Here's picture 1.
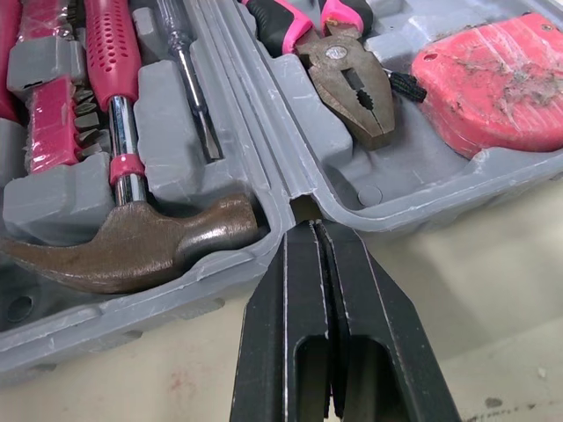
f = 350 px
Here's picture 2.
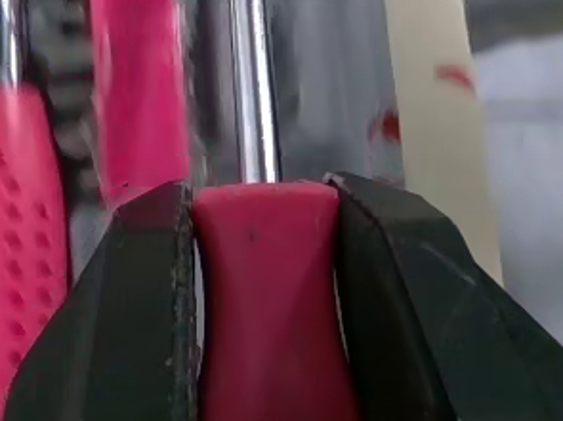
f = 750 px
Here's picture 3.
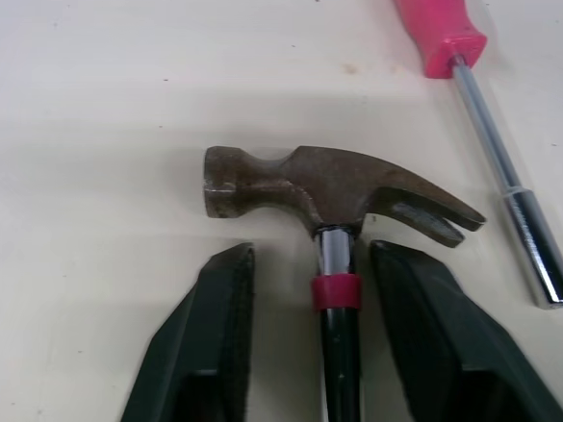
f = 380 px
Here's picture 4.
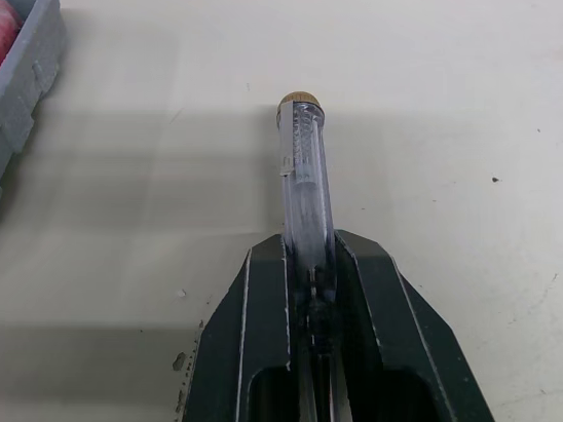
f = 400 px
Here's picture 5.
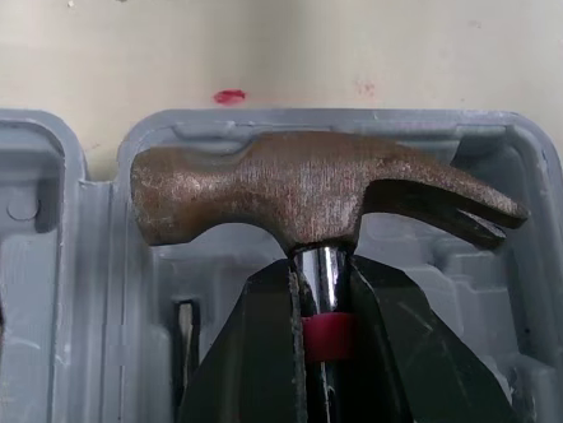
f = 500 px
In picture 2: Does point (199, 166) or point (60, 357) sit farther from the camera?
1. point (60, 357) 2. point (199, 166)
2

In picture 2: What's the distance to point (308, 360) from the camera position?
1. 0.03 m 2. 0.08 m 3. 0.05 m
2

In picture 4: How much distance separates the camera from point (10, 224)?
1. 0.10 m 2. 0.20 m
1

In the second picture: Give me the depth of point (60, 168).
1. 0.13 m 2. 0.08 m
1

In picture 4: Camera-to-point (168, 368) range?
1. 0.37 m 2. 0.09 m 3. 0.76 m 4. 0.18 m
2

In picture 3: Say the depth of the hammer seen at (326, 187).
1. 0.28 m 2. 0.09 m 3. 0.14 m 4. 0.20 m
2

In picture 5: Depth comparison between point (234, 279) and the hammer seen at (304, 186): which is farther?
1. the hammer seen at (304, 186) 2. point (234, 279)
2

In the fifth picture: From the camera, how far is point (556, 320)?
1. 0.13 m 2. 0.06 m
1

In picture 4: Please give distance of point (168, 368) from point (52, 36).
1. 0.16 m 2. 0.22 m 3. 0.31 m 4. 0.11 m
4

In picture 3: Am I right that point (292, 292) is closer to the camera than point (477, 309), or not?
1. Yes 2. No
2

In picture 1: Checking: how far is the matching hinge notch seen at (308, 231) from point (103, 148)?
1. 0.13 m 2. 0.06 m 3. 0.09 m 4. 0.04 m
3

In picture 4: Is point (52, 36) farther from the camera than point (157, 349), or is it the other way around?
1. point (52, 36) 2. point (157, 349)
1

